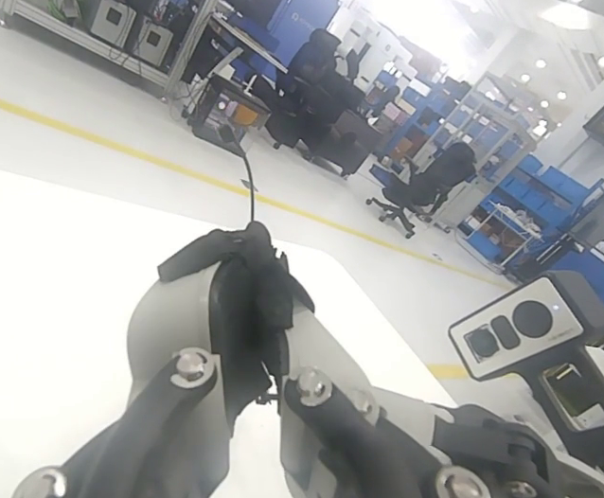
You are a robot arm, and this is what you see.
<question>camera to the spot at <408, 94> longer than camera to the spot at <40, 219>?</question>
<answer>yes</answer>
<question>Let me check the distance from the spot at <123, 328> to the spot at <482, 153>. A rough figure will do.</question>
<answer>Best guess: 6.2 m.</answer>
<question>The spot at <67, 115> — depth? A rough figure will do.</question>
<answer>2.2 m.</answer>
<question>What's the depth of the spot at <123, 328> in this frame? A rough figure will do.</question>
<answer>Roughly 0.4 m.</answer>
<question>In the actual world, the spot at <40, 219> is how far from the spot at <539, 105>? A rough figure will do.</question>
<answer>About 8.1 m apart.</answer>
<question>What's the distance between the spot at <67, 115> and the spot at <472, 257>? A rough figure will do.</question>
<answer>Straight line: 5.4 m.</answer>
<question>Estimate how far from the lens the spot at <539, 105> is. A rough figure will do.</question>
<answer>Somewhere near 7.2 m.</answer>
